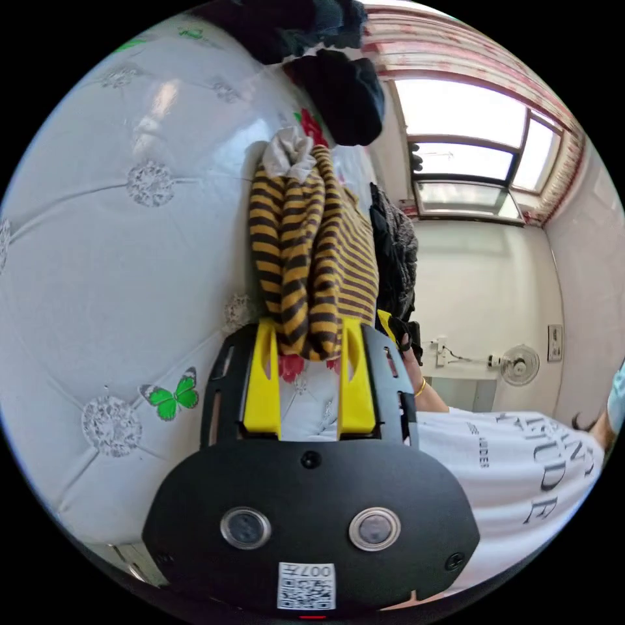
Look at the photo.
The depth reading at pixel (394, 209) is 112.9 cm.
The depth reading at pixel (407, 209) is 223.6 cm.
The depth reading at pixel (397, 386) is 7.7 cm.
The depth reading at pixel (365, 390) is 7.5 cm.
